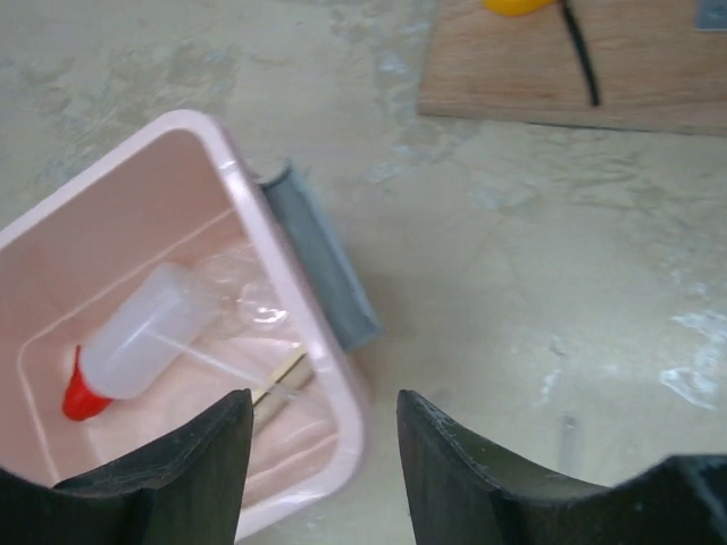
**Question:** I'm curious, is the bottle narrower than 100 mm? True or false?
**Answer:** True.

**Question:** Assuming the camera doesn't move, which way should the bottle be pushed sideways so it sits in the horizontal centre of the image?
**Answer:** Right.

